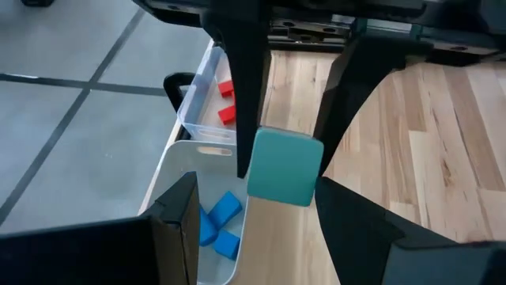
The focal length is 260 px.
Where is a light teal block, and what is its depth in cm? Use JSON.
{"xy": [287, 153], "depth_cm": 10.9}
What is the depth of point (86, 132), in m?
1.662
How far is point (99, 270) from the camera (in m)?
0.041
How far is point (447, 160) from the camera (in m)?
0.439
